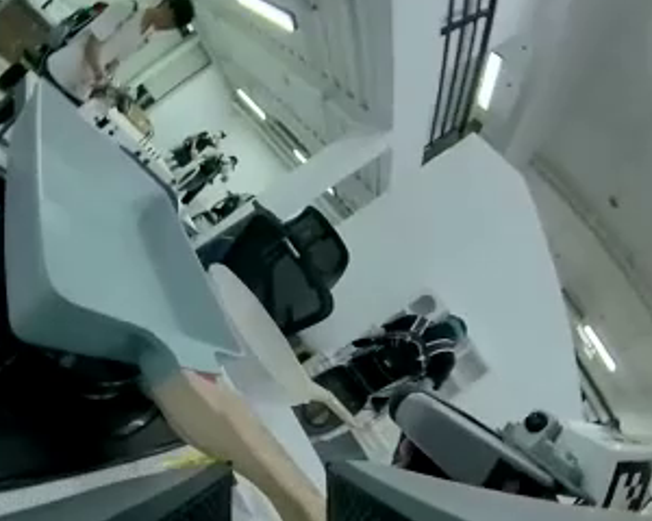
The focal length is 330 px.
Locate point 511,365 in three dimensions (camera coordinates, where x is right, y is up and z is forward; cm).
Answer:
(181.0, -96.5, 287.3)

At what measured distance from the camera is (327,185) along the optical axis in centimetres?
289.4

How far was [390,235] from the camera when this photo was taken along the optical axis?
3495 mm

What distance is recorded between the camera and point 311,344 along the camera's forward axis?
3070 millimetres

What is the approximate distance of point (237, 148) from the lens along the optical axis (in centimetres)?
483.9

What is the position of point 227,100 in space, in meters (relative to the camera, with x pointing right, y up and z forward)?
(-1.536, 2.619, 4.994)

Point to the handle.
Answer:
(251, 428)

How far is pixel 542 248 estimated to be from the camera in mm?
3313

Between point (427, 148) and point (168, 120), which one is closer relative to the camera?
point (427, 148)

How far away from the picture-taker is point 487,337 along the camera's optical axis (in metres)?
2.979

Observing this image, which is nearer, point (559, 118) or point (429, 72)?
point (429, 72)

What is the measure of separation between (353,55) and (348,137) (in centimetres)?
89.7

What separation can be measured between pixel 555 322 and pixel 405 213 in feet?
6.363

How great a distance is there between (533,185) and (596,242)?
131.6cm

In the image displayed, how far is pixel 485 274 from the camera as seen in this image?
3227 millimetres

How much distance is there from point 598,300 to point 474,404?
11.120 feet

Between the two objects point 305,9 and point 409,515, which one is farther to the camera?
point 305,9

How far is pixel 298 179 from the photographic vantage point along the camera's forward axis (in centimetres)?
289.3
